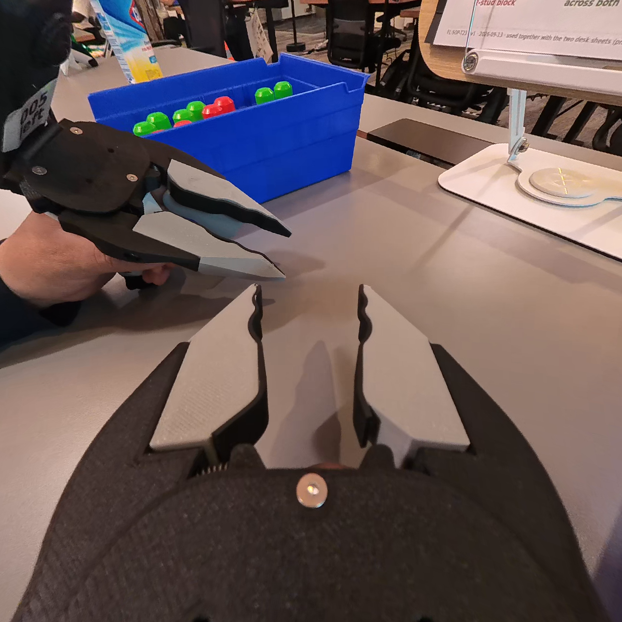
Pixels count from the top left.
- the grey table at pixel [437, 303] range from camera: 22 cm
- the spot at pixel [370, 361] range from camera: 8 cm
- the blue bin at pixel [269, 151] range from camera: 29 cm
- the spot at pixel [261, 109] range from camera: 25 cm
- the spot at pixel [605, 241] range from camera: 24 cm
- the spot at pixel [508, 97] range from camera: 132 cm
